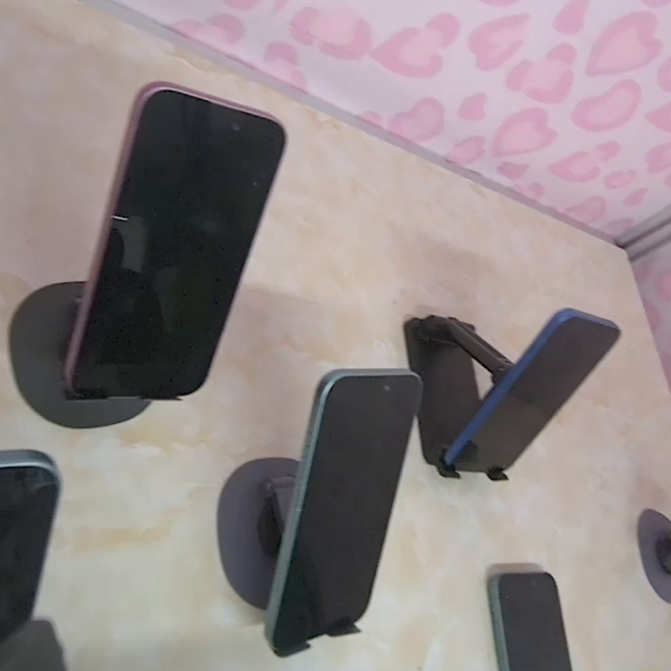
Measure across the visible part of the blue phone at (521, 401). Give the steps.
Actual size ≈ 14.5 cm
Edges: (464, 469), (594, 316)
Apparent size = √((594 - 464)² + (469 - 316)²) = 201 px
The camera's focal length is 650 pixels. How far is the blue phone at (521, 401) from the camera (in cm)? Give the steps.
Distance from the camera = focal length · actual size / apparent size = 650 · 14.5 / 201 = 46.9 cm
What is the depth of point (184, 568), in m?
0.35
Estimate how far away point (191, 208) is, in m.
0.29
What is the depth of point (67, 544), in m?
0.32
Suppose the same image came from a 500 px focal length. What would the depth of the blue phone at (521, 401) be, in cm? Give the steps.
Distance from the camera = focal length · actual size / apparent size = 500 · 14.5 / 201 = 36.1 cm
